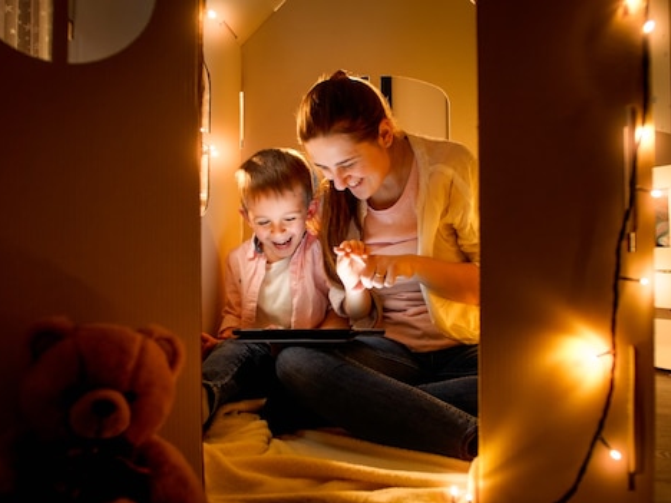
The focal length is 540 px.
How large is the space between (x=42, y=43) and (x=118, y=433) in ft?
3.15

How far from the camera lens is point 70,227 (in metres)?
0.65

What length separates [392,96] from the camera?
1756 mm

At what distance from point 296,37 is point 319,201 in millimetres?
698

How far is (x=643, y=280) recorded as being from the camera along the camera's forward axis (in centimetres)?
63

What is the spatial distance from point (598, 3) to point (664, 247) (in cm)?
166

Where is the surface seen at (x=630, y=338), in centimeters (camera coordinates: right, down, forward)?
(34, 10, 63)

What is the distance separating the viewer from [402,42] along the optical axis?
6.00 feet

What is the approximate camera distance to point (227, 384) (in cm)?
110

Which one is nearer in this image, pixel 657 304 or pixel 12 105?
pixel 12 105

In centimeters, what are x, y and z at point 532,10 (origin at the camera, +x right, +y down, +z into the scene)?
(23, -28, 64)

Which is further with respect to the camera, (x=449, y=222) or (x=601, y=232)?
(x=449, y=222)

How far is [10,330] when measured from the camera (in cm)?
64

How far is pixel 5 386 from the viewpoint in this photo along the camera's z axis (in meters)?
0.64

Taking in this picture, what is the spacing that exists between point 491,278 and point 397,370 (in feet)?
1.63

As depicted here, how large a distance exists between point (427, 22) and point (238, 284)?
1.08 metres

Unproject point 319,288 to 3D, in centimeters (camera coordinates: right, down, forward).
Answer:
(-4, 10, 142)

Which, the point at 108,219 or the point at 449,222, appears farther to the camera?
the point at 449,222

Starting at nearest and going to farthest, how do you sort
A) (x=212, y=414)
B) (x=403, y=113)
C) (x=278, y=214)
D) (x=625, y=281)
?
1. (x=625, y=281)
2. (x=212, y=414)
3. (x=278, y=214)
4. (x=403, y=113)

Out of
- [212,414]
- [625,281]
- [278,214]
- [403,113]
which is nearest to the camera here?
[625,281]

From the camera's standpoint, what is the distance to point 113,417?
1.70ft

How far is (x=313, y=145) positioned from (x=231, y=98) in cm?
66

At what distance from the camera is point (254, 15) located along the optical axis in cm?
172
